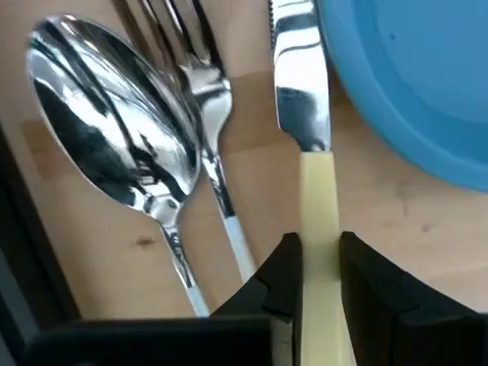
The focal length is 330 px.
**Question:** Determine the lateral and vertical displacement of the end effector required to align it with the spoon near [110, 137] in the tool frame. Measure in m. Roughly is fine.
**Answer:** left by 0.07 meters, up by 0.03 meters

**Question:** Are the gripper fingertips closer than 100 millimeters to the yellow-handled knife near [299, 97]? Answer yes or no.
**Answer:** yes

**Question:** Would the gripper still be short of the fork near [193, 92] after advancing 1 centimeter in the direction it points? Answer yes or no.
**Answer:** yes

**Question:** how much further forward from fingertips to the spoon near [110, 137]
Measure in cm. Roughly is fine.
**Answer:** 2 centimeters

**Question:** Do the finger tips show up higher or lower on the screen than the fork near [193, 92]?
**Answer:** lower

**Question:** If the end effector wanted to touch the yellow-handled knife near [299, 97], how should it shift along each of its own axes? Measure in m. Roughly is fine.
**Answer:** left by 0.01 meters, up by 0.05 meters, forward by 0.01 meters

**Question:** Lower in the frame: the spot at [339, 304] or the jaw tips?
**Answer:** the spot at [339, 304]

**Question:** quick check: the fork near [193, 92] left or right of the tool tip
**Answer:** left

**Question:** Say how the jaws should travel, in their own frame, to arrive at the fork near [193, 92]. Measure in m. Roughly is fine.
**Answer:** left by 0.04 meters, up by 0.05 meters, forward by 0.02 meters

